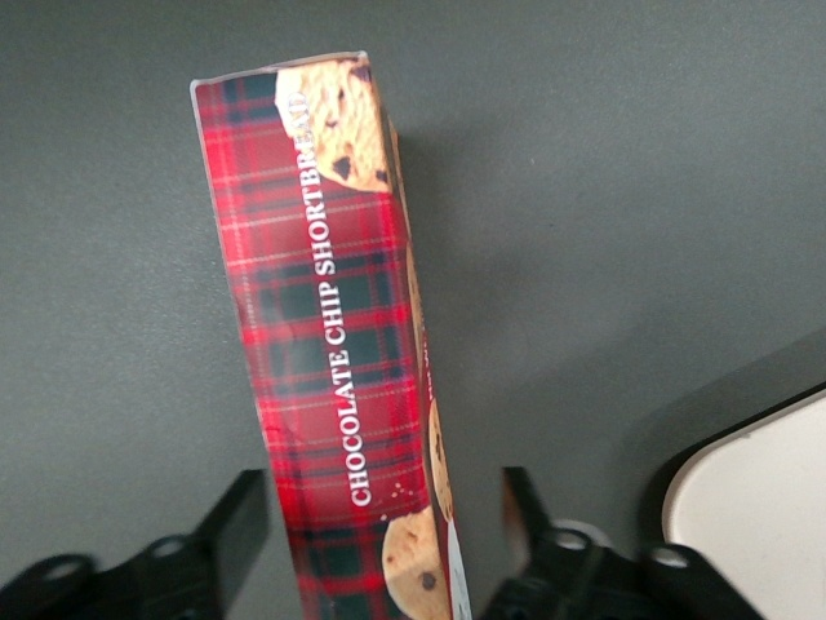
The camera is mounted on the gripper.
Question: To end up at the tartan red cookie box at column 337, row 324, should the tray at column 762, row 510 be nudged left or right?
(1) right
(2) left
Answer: (2)

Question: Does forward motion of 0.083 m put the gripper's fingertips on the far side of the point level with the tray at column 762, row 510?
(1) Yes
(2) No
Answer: (1)

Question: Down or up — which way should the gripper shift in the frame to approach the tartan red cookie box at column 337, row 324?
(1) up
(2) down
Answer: (1)

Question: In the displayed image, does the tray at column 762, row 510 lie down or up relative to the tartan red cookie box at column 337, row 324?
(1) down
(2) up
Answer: (1)

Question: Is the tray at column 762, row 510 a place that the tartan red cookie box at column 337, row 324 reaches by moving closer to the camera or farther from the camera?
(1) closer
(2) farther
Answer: (2)

